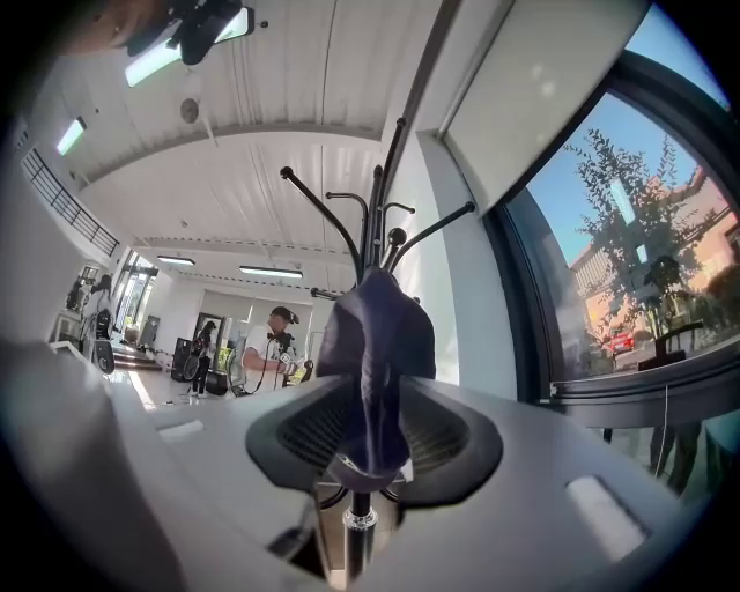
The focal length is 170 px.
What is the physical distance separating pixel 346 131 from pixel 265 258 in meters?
2.443

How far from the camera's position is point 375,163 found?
1.380 metres

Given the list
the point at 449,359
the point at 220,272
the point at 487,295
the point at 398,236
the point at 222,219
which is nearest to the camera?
the point at 398,236

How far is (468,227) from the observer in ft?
1.913

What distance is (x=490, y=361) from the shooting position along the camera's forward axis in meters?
0.407

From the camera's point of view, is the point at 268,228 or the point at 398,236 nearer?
the point at 398,236

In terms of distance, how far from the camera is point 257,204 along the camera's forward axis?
69.34 inches

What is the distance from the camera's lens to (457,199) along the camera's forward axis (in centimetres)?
63.5

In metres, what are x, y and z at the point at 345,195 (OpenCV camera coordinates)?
(-0.078, -0.270, 0.446)

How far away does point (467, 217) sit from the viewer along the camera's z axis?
23.73 inches

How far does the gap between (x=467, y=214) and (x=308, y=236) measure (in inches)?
88.81

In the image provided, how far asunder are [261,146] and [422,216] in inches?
64.06

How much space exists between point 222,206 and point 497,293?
9.474 feet

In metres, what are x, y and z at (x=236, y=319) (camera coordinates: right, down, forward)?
(-3.495, 0.685, 3.784)

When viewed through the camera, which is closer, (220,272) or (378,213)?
(378,213)

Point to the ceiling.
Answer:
(289, 116)

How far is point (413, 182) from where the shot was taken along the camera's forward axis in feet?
2.863

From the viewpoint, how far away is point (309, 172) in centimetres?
146.2
